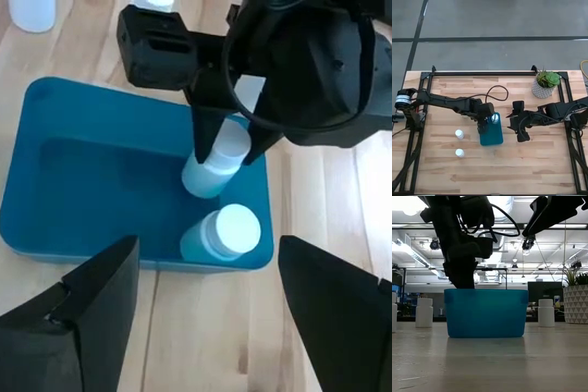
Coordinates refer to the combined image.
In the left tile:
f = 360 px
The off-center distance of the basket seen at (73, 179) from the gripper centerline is 0.104 m left.
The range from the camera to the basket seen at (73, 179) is 0.299 m.
